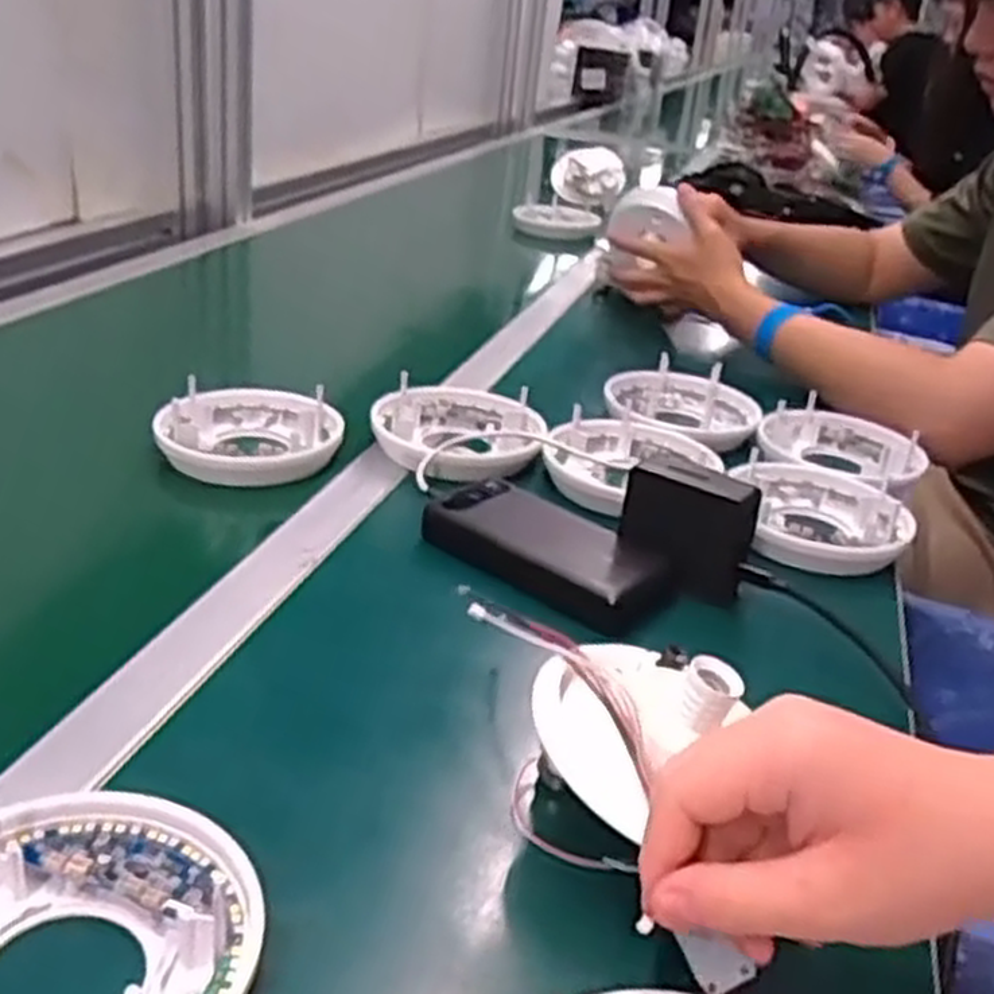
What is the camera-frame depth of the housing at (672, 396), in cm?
90.9
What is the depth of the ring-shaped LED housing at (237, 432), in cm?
77.8
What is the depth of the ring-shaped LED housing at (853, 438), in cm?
85.8
